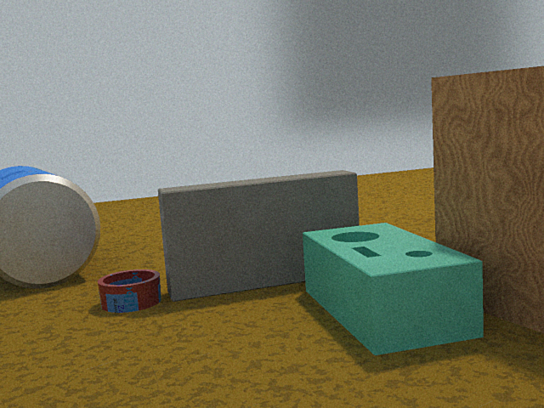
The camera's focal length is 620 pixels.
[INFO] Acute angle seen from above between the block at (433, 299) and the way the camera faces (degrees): 13
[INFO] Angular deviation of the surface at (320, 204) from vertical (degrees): 0
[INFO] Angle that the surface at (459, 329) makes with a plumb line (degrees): 0
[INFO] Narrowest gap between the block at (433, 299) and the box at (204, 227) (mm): 17
